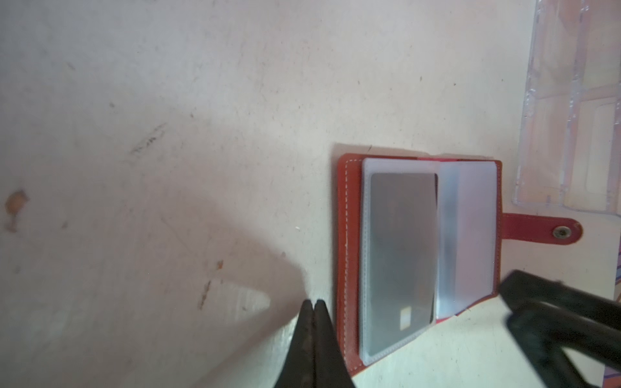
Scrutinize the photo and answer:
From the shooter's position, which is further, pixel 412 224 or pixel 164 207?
pixel 412 224

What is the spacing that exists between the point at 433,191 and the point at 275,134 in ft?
0.316

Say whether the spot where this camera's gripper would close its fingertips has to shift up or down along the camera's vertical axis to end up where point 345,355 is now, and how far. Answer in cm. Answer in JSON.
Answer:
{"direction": "down", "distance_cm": 2.4}

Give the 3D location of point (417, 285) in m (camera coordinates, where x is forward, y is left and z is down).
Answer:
(0.123, -0.060, 0.050)

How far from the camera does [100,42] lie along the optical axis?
64 mm

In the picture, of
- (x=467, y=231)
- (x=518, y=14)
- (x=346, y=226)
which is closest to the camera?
(x=346, y=226)

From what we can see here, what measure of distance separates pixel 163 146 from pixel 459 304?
0.632 feet

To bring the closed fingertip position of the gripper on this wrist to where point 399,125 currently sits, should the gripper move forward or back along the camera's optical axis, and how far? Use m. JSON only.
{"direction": "forward", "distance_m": 0.027}

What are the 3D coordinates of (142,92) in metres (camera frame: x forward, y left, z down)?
(0.069, 0.054, -0.029)

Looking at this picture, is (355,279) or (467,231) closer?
(355,279)

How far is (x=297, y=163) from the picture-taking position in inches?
3.74

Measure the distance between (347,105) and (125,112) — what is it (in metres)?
0.086

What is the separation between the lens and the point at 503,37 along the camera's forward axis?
0.582ft

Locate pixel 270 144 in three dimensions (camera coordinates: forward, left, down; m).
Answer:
(0.089, 0.017, -0.018)

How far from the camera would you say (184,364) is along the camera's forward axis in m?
0.080

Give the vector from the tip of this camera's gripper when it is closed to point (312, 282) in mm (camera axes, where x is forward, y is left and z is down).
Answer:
(8, 0, -10)

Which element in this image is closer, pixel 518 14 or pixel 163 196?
pixel 163 196

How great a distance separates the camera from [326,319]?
81mm

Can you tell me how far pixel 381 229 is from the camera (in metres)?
0.107

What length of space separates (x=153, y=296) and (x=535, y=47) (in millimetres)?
333

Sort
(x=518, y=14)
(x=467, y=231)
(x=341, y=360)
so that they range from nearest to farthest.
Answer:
1. (x=341, y=360)
2. (x=467, y=231)
3. (x=518, y=14)

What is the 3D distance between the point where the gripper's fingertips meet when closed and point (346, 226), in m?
0.039

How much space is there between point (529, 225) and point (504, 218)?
1.6 cm

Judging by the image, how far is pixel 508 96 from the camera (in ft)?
0.610

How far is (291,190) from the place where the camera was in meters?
0.095

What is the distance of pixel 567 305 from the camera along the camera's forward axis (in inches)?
3.93

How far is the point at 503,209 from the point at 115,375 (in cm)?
26.2
